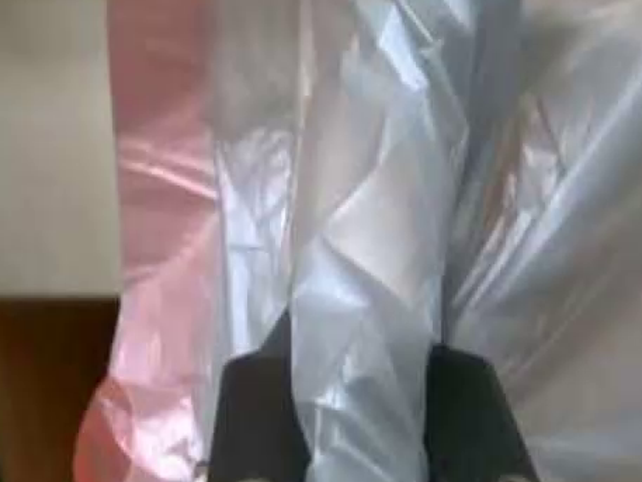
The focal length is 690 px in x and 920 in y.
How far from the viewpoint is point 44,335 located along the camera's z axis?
0.472 metres

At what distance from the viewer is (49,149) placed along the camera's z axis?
357 mm

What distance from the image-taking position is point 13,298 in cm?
39.1

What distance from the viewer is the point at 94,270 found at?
38.1cm

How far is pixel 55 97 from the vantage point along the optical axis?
0.347 metres

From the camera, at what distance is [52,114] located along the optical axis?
1.149 ft

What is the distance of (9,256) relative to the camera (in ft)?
1.243

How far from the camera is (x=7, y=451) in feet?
1.434
